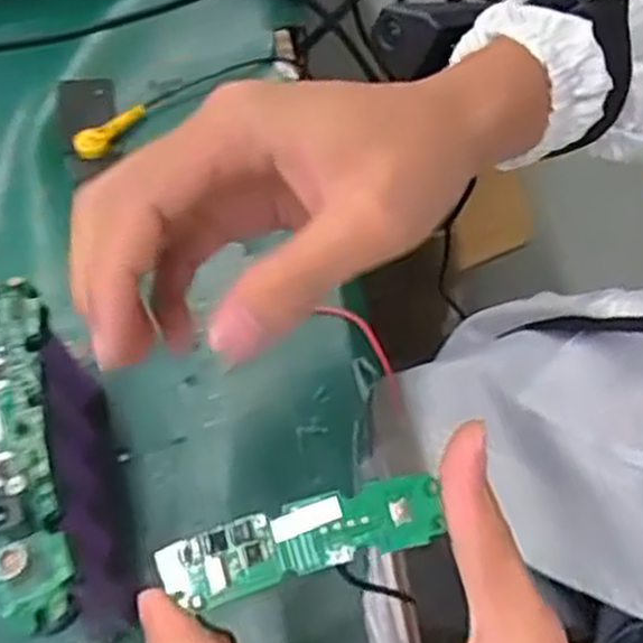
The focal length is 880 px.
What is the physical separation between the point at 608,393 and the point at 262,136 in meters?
0.30

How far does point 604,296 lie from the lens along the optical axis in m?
0.55

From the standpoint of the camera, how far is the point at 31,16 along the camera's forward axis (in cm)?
48.7

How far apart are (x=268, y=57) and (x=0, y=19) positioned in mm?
158

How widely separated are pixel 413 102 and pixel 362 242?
0.05 metres

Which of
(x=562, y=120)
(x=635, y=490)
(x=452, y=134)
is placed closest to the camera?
(x=452, y=134)

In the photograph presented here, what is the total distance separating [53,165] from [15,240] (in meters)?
0.04

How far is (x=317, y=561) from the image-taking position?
252mm

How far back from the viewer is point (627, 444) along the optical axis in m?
0.45

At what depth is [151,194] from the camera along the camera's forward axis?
244mm

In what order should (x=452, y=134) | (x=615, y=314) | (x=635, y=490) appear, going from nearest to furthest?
(x=452, y=134), (x=635, y=490), (x=615, y=314)

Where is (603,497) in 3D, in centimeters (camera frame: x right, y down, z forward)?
(14.4, 8.9, 45.8)

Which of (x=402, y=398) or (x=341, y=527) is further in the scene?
(x=402, y=398)

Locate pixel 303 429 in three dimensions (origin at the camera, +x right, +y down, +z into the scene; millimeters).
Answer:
(-7, 44, 378)

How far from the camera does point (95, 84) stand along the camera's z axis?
1.527ft

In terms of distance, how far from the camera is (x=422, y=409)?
18.83 inches

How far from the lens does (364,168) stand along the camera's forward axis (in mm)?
253

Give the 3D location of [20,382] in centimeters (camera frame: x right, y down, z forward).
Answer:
(-10.2, 2.0, 31.0)

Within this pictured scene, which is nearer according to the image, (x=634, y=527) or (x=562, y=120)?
(x=562, y=120)

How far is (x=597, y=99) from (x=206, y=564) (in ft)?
0.69

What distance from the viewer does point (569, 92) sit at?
312 millimetres

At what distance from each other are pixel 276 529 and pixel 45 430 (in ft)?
0.32

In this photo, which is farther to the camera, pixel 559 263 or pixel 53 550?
pixel 559 263
